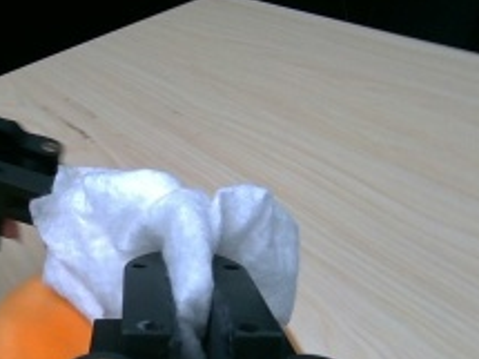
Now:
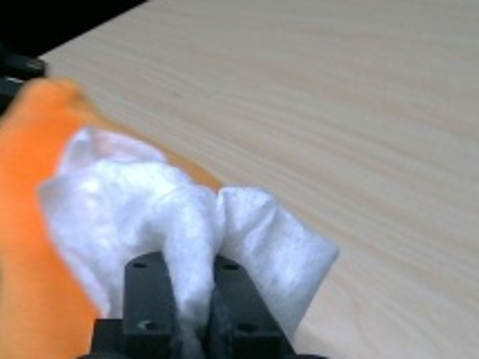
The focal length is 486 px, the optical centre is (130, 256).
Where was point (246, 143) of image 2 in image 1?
[237, 167]
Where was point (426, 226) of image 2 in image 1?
[393, 260]
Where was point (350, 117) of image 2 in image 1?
[335, 151]
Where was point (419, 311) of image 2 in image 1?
[381, 336]
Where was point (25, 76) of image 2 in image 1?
moved
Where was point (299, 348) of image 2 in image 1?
out of view
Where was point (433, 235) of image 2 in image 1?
[398, 269]
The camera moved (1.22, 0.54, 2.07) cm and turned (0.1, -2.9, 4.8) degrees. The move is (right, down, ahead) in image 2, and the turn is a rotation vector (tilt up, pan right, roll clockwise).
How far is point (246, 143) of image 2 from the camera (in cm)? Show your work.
In image 1: (237, 167)
Lens distortion: small
Corrected for the turn = (237, 167) rotated by (-0.1, 2.9, -4.8) degrees = (255, 157)
Disparity in y = 157 - 143 = 14 px
Pixels from centre = 157 - 256 = -99 px
Depth = (focal length × move down - pixels from centre × move ahead) / disparity = (486 × 0.54 - (-99) × 2.07) / 14 = (262.44 - (-204.93)) / 14 = 467.37 / 14 = 33.4 cm
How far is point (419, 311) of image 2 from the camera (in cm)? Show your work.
In image 1: (381, 336)
Lens distortion: small
Corrected for the turn = (381, 336) rotated by (-0.1, 2.9, -4.8) degrees = (419, 316)
Disparity in y = 316 - 311 = 5 px, too small to triangulate
Depth by eye ≈ 21.9 cm
